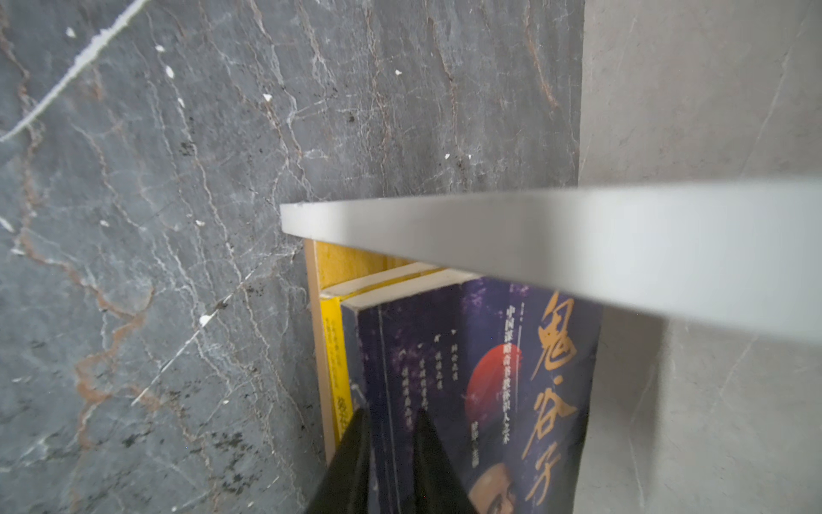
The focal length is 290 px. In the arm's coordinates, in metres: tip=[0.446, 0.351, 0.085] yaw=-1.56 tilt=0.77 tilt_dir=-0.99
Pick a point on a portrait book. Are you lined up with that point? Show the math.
Portrait book: pixel (489, 378)
Where the gripper would land if it went straight down: (397, 421)
Error right in the picture ≈ 0.037 m
Error up in the picture ≈ 0.006 m
Picture right, in the arm's axes = (cos(yaw), sin(yaw)) = (cos(-1.56), sin(-1.56)) = (0.011, -1.000)
Picture up, in the arm's axes = (-sin(yaw), cos(yaw)) = (1.000, 0.011)
Move = error right × picture right + error up × picture up = 0.037 × (0.011, -1.000) + 0.006 × (1.000, 0.011) = (0.006, -0.037) m
New position = tip + move = (0.446, 0.351) + (0.006, -0.037) = (0.452, 0.314) m
Distance to move = √(0.006² + (-0.037)²) = 0.037 m
Lined up (within 0.02 m)? 0.037 ≥ 0.02, so no
